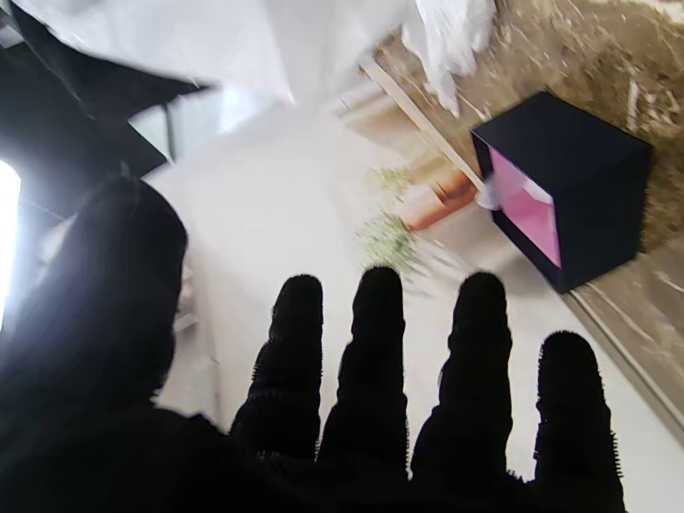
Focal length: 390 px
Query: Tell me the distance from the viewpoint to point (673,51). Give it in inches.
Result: 8
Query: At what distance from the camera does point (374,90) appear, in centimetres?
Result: 111
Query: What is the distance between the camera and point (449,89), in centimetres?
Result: 55
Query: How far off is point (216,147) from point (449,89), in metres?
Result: 0.90
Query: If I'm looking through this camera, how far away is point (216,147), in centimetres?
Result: 125
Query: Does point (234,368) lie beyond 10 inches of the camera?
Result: Yes.
